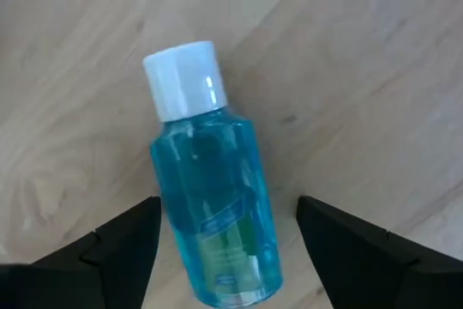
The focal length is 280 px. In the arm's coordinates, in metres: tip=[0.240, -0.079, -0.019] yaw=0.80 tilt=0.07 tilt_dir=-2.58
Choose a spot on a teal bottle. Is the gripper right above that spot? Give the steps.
Teal bottle: at (213, 197)
Spot straight below the gripper: (228, 205)
Error right in the image ~ -0.005 m
Error up in the image ~ 0.016 m
Image right, in the arm's axes = (cos(yaw), sin(yaw)) = (cos(0.80), sin(0.80)) = (0.697, 0.717)
Image up, in the arm's axes = (-sin(yaw), cos(yaw)) = (-0.717, 0.697)
Move = error right * image right + error up * image up = -0.005 * (0.697, 0.717) + 0.016 * (-0.717, 0.697) = (-0.015, 0.008) m
Target = tip + move = (0.240, -0.079) + (-0.015, 0.008) = (0.225, -0.071) m
Distance to move = sqrt((-0.015)**2 + 0.008**2) = 0.017 m
Lined up (within 0.02 m)? 0.017 < 0.02, so yes
